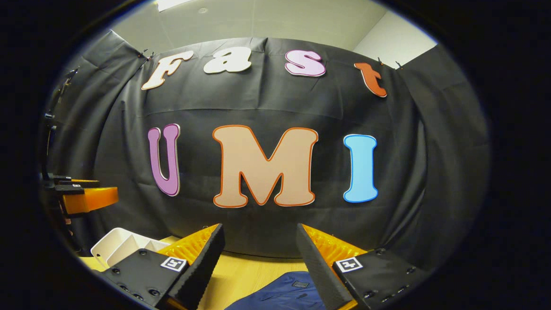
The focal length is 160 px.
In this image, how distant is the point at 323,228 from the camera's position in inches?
19.15

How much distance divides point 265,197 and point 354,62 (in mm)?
881

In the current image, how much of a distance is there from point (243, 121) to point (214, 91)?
19.2cm

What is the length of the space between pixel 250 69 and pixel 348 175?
61.0 cm

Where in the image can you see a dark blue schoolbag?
[276,303]

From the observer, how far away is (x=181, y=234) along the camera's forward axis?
518 mm

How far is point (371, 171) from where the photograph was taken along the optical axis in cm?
50.3

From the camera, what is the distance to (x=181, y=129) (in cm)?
47.1

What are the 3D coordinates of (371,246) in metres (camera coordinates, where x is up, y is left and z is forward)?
(-0.493, -0.484, 0.494)

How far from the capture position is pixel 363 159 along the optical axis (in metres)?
0.505

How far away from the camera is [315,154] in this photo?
1.607ft

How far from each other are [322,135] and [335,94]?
0.727 feet

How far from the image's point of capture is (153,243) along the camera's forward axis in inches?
10.74

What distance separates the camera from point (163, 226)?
527 millimetres

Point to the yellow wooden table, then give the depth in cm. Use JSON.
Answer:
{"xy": [250, 275], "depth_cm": 38.9}

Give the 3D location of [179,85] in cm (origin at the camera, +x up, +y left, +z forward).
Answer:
(34.9, 40.8, 49.3)
